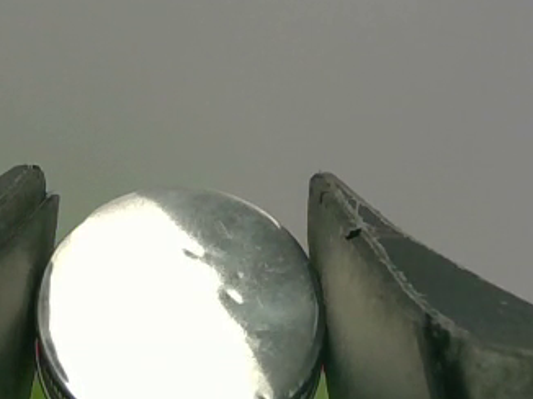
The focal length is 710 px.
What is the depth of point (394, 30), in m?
0.550
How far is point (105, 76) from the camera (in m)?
0.432
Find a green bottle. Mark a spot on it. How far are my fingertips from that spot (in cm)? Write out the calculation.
Where the fingertips would meet: at (177, 184), depth ~ 14.9 cm
Green bottle: at (179, 390), depth ~ 10.6 cm
Ahead = object depth - fingertip depth = 10.6 - 14.9 = -4.3 cm
Right of the fingertips ~ 0.2 cm
Down from the fingertips ~ 2.6 cm
Distance = sqrt(ahead**2 + right**2 + down**2) = sqrt((-4.3)**2 + 0.2**2 + 2.6**2) = 5.0 cm
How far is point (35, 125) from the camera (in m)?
0.416
